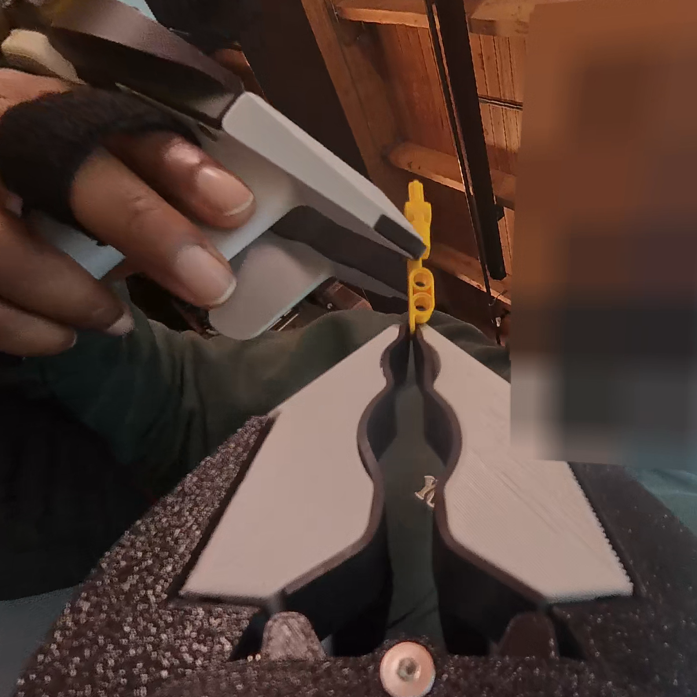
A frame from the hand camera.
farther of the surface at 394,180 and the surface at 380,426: the surface at 394,180
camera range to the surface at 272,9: 371 centimeters
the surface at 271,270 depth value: 18 centimeters
